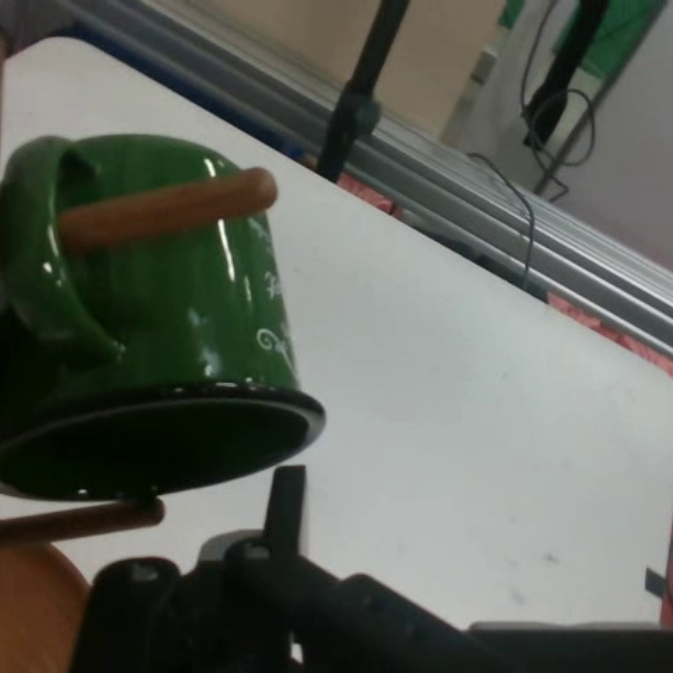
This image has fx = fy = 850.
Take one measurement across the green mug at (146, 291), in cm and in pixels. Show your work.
Actual size ≈ 10.6 cm
Edge pixels: (146, 136), (146, 495)
Apparent size = 495 − 136 = 359 px
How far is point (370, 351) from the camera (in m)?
0.61
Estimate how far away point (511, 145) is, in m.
1.12
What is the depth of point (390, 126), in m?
0.91
